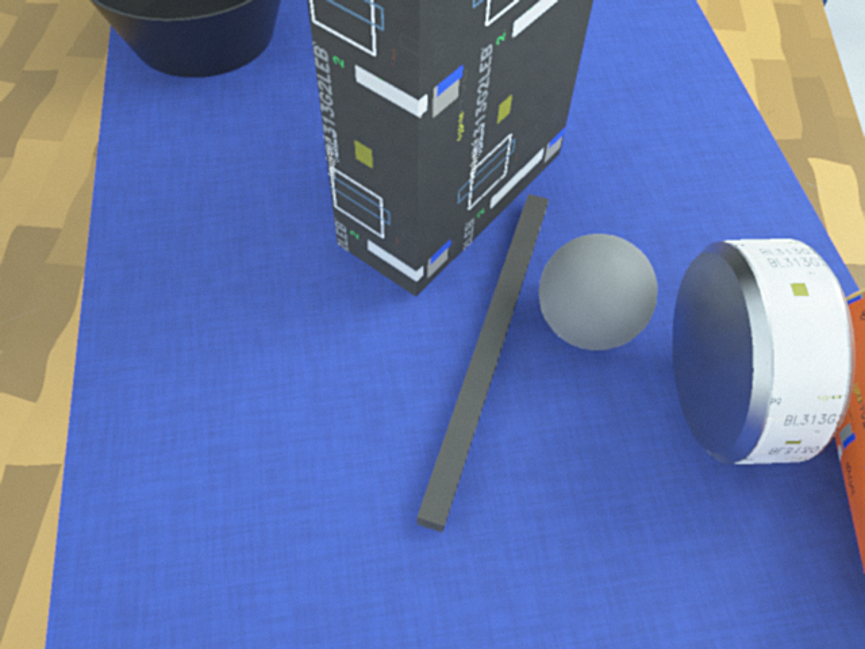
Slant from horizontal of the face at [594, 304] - 50°
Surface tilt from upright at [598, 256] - 80°
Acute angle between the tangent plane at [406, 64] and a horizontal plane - 90°
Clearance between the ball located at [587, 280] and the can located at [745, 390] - 0.008 meters
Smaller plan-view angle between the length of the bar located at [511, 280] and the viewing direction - 16°
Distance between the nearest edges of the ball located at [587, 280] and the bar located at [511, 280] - 0.012 meters
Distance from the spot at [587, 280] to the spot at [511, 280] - 0.053 meters
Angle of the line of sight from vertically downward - 33°
